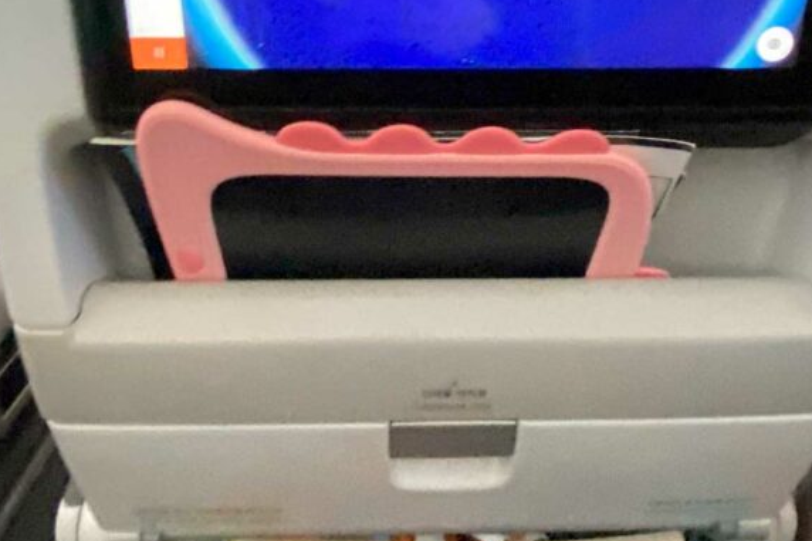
Judging from the image, the pink tablet case is about 24.6 centimetres long.
